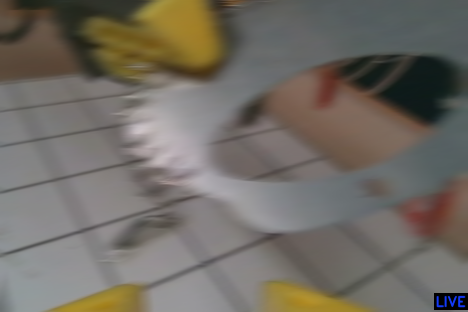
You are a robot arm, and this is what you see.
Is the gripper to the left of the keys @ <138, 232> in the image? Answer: nope
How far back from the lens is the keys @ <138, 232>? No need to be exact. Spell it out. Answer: forty-six centimetres
